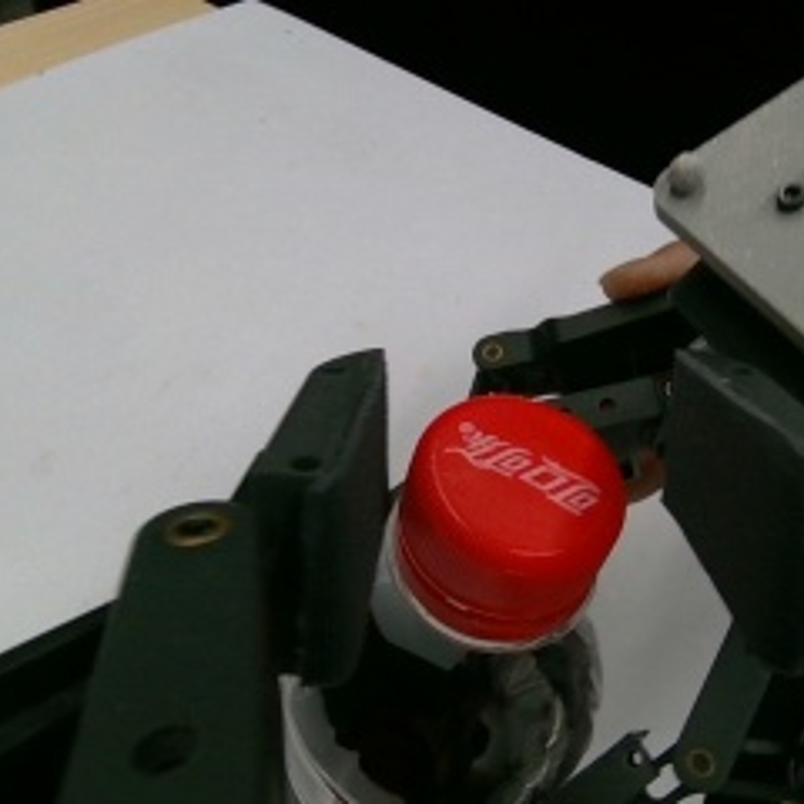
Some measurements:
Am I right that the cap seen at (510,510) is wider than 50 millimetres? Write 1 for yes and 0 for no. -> 0
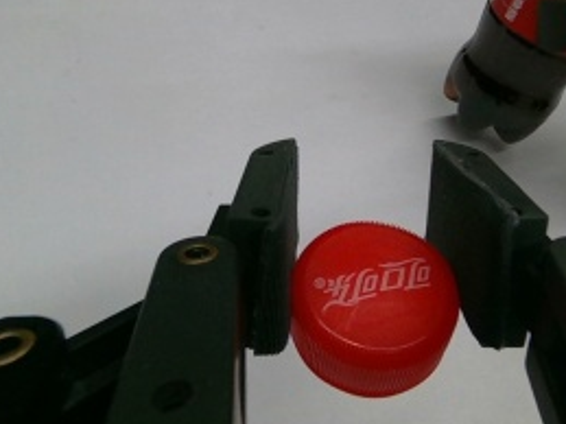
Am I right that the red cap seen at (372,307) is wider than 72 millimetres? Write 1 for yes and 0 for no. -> 0
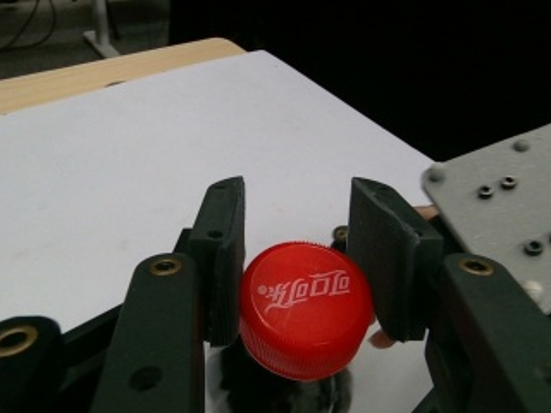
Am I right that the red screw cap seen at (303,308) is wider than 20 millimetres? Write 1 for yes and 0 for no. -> 1
